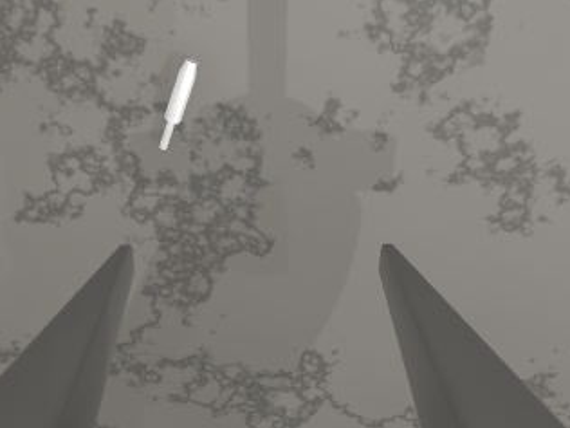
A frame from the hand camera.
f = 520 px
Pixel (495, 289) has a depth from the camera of 32.5 centimetres.
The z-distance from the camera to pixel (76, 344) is 11.3 centimetres.
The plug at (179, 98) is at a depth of 24.1 centimetres.
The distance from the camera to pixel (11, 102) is 24.8 centimetres.
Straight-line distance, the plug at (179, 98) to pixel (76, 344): 15.2 centimetres.
